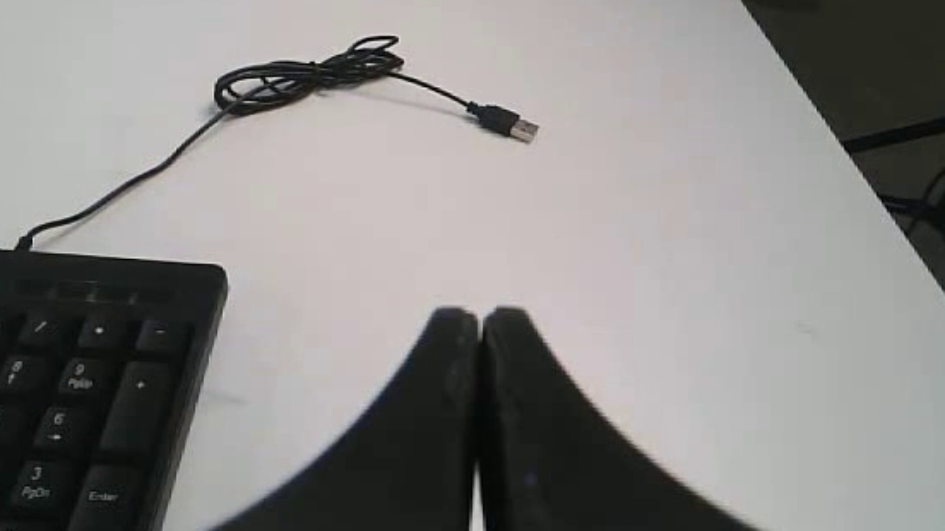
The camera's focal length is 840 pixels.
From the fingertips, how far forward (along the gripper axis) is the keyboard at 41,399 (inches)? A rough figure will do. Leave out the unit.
5

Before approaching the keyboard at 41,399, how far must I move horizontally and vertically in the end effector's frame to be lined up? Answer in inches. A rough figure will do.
left by 5; down by 3

